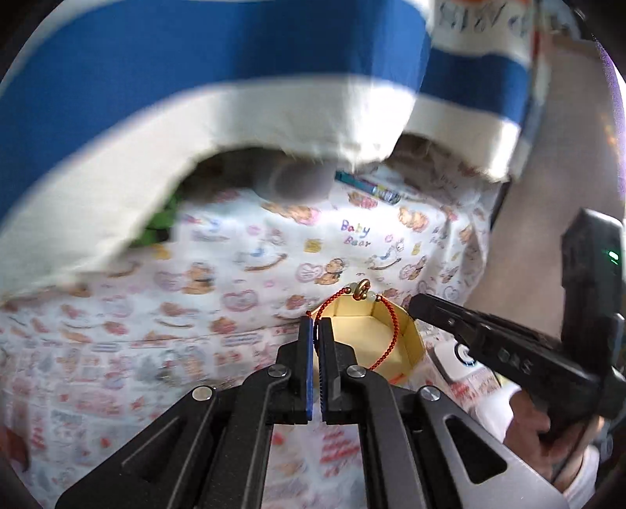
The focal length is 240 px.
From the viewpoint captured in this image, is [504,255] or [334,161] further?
[504,255]

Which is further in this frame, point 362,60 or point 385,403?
point 362,60

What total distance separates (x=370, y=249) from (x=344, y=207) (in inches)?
2.02

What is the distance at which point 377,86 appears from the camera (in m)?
0.097

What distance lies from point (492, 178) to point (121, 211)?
25.5cm

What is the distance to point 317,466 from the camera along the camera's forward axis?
0.152 meters

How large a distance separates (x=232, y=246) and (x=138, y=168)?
0.112 metres

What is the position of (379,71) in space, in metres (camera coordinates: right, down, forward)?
(0.035, -0.098, 0.091)

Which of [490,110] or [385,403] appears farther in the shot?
[490,110]

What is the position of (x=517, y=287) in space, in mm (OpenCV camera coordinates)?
(304, 39, 257)

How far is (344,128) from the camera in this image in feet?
0.366

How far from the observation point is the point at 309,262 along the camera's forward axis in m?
0.233

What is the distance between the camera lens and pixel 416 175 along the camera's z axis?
0.332m

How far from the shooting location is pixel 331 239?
0.217 metres

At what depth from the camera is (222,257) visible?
19.4cm

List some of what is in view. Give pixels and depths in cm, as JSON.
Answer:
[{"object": "cartoon bear cloth", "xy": [235, 274], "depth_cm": 21.0}, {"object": "yellow hexagonal box", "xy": [376, 327], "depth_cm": 28.3}]

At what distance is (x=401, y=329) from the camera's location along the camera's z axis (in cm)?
26.5
